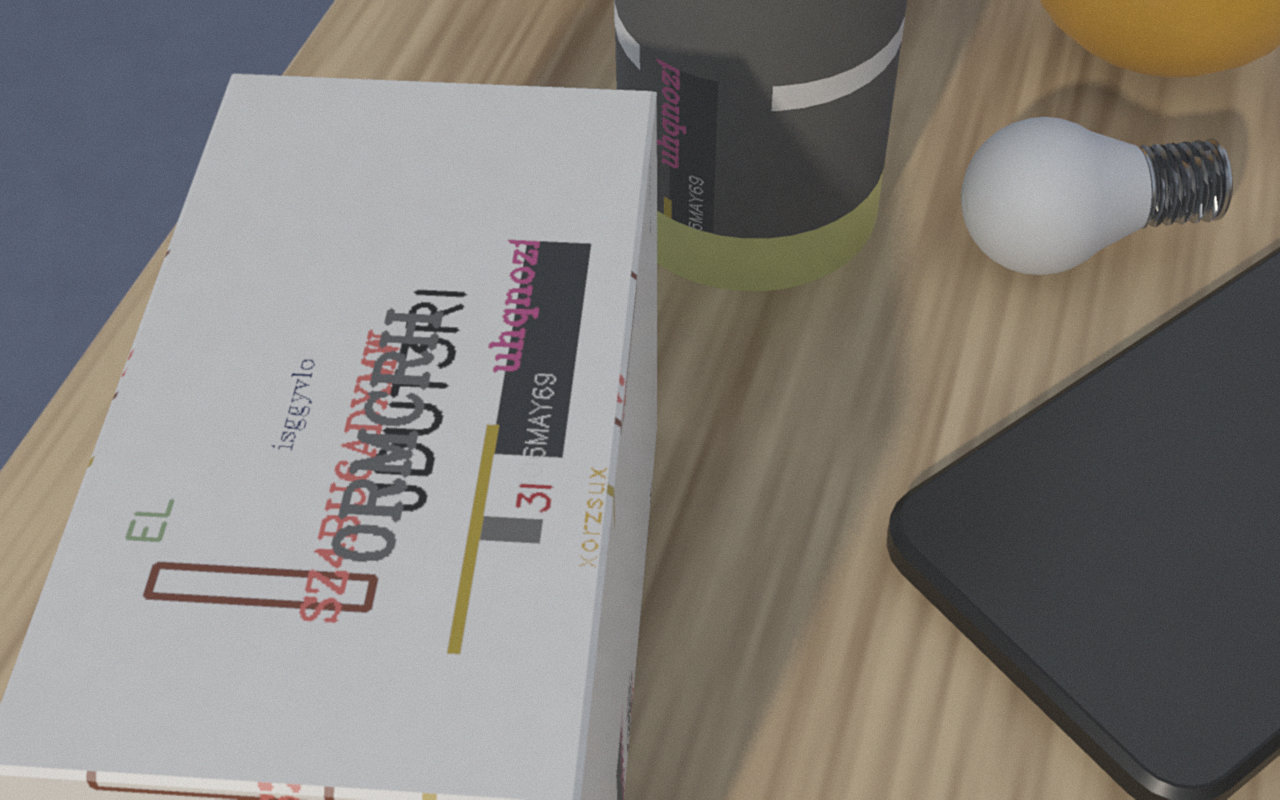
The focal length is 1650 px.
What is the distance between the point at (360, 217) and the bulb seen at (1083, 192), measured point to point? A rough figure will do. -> 15 cm
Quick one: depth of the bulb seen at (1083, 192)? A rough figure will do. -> 32 cm
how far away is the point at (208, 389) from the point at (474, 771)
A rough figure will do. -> 7 cm
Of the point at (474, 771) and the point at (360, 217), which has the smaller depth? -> The point at (474, 771)
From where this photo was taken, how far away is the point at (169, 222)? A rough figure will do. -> 155 cm
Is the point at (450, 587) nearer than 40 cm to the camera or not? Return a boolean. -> True
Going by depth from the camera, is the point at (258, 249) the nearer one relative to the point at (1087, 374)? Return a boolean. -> True
